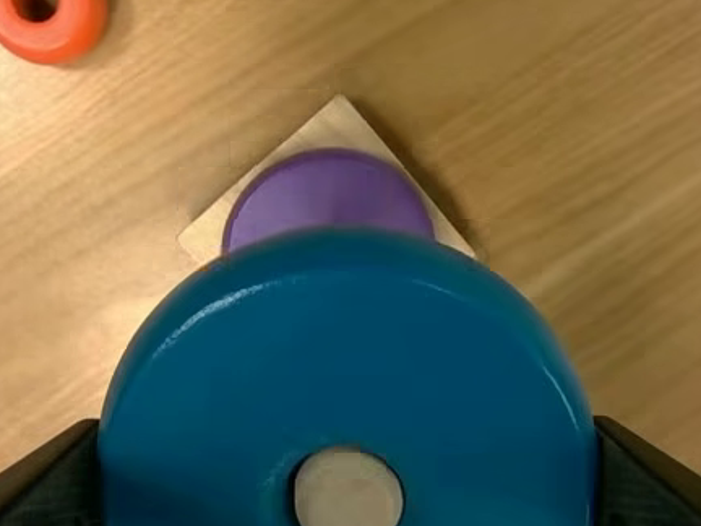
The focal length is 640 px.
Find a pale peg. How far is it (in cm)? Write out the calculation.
Pixel: (348, 499)
Opposite edges: (294, 499), (403, 499)
Span in the image = 403 - 294 = 109 px
True span ≈ 1.4 cm
Distance = focal length · true span / span in the image = 640 · 1.4 / 109 = 8.2 cm
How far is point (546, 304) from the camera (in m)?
0.271
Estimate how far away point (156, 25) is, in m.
0.246
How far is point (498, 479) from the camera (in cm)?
8.2
